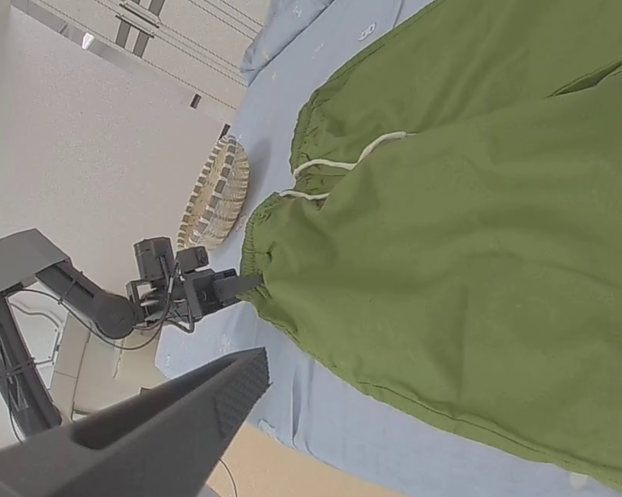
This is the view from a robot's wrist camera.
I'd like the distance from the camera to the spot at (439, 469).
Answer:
0.256 m
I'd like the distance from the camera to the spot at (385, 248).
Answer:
0.370 m
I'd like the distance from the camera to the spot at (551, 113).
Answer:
0.217 m
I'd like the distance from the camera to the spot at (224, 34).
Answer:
1.868 m
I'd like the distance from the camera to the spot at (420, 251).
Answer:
0.326 m
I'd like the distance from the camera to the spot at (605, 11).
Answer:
0.208 m
